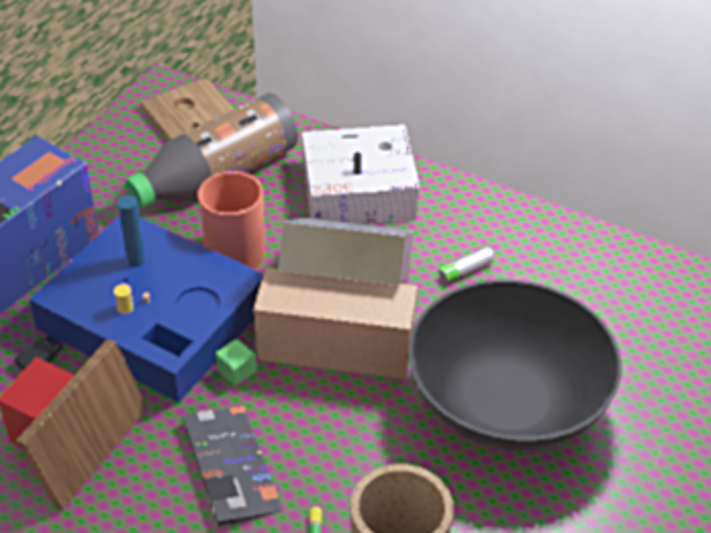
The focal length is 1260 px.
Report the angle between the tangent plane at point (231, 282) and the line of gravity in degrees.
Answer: 90°
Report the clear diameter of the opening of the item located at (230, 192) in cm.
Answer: 5 centimeters
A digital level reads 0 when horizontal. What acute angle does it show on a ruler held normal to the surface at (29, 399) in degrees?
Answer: 89°
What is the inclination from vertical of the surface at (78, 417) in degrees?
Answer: 17°
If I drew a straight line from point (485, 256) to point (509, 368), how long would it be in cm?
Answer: 12 centimeters
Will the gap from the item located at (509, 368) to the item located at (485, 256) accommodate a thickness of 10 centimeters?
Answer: No
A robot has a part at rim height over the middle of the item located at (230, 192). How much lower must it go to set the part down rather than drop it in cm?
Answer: 7 centimeters
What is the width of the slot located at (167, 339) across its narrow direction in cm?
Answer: 2 centimeters
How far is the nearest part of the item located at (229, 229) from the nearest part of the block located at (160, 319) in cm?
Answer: 1 centimeter
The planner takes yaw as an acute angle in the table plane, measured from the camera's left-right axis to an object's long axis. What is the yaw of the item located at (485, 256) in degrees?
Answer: 33°
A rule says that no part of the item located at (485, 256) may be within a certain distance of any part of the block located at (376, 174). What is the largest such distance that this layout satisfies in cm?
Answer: 7 centimeters
